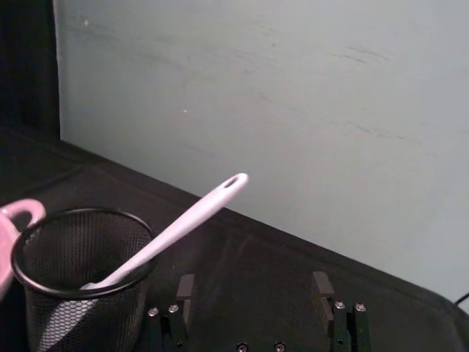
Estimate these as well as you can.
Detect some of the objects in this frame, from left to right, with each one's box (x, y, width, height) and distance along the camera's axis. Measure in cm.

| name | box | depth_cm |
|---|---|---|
| black mesh cup | [12, 208, 144, 144] | 22.0 |
| white spatula | [40, 173, 208, 178] | 17.5 |

